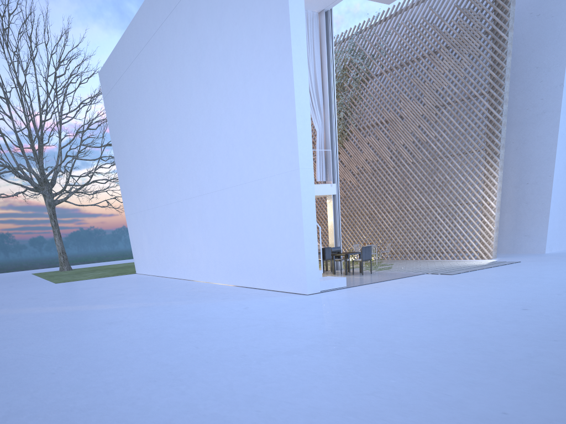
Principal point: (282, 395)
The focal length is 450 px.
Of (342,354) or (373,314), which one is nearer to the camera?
(342,354)

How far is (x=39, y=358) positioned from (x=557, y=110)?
27.1ft

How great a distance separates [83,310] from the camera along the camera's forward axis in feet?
19.5

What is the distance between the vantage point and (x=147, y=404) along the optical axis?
7.70 ft

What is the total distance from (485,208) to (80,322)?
6.51 metres

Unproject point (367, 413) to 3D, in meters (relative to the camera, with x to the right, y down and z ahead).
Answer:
(0.37, 0.08, 2.00)

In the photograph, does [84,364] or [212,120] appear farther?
[212,120]

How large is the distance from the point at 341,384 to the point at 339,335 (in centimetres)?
112

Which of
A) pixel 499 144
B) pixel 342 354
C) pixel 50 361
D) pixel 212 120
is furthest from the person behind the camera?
pixel 499 144

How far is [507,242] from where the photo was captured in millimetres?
8300

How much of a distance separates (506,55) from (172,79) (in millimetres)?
5030

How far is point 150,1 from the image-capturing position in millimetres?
7088

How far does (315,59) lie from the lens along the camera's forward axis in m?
6.89

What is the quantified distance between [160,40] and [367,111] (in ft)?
12.5

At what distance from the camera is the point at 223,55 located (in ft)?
18.8

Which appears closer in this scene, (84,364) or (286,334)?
(84,364)

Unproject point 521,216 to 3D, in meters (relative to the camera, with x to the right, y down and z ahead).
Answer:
(4.18, -3.13, 7.97)

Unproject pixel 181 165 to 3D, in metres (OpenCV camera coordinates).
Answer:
(-1.72, -3.86, 7.66)

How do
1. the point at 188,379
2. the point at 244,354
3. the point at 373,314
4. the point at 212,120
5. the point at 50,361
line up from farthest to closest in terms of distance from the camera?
the point at 212,120, the point at 373,314, the point at 50,361, the point at 244,354, the point at 188,379

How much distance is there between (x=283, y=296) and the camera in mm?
5620

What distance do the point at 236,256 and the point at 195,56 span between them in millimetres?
2743

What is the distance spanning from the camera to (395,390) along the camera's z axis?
224 cm

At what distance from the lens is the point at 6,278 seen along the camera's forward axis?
14732 mm
